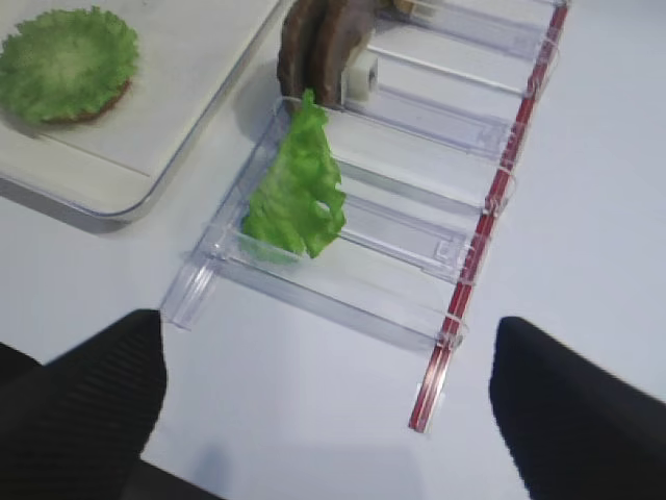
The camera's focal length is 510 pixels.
Report the point-to-point distance between the bare white table at (313, 418) and the spot at (535, 339).
Around 0.231 metres.
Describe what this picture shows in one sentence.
A gripper's dark fingers are over a white table holding a clear plastic rack with a piece of lettuce and some brown patty-like items in it, next to a white tray with more lettuce on a brown round item.
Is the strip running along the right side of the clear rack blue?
No, the strip along the right side of the rack is red.
What's the z-distance of the bare white table at (313, 418) from the camera?
Around 0.310 metres.
How long would a straight line from the spot at (13, 172) to the meat patties at (324, 47) be?
Around 0.254 metres.
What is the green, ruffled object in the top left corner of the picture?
A piece of lettuce
